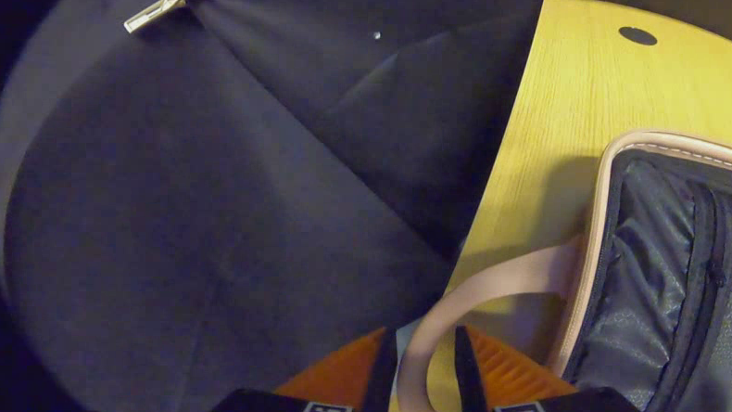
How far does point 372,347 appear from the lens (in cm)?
11.8

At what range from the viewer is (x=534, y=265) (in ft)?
0.450

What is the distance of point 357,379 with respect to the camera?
92mm

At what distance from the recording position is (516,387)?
0.247 feet

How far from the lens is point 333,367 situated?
100mm

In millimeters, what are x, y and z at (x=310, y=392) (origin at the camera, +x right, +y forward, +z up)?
(-23, 81, -71)

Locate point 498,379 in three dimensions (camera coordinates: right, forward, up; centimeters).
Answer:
(4.4, 8.4, -7.3)

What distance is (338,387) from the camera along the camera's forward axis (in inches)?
3.38

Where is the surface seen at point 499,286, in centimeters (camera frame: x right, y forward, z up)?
(6.9, 14.0, -4.9)

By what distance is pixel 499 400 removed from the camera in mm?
70

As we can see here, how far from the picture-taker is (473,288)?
145 mm

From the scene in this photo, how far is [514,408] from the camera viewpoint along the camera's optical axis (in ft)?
0.195
